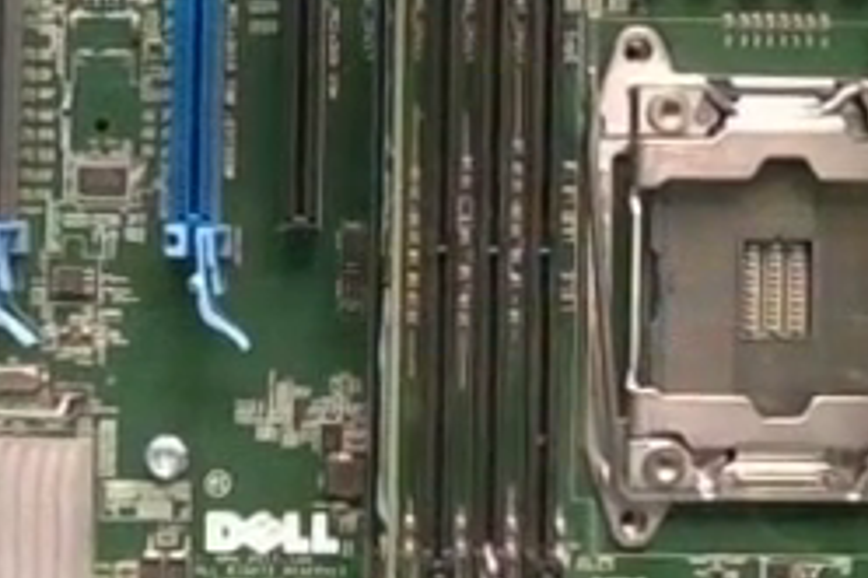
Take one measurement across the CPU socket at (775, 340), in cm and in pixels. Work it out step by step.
True span: about 8.5 cm
Opposite edges: (774, 501), (779, 77)
Span in pixels = sqrt((779 - 774)^2 + (501 - 77)^2) = 424 px
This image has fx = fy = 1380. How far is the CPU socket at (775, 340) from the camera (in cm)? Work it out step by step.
Depth = focal length * true span / span in pixels = 1380 * 8.5 / 424 = 27.7 cm
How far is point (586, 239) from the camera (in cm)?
27.8
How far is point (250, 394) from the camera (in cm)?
27.7
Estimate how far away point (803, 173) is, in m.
0.277
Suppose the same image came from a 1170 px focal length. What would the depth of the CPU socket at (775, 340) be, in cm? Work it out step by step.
Depth = focal length * true span / span in pixels = 1170 * 8.5 / 424 = 23.5 cm
